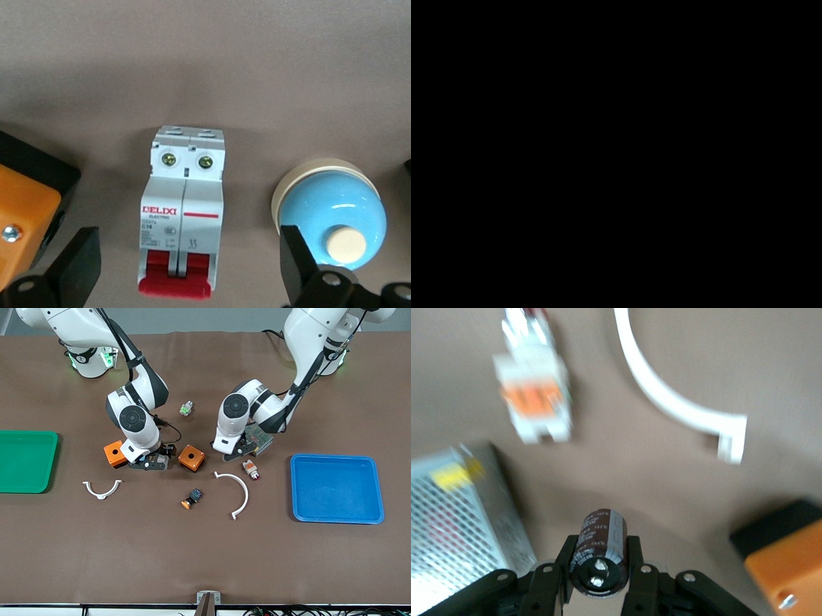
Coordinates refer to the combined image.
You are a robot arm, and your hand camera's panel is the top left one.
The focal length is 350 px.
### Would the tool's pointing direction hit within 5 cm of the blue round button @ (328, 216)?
No.

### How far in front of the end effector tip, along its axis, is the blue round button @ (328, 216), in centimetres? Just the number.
1.7

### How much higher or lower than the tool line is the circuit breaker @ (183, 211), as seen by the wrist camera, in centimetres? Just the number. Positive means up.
1.7

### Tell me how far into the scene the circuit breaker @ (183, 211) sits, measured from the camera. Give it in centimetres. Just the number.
15.1

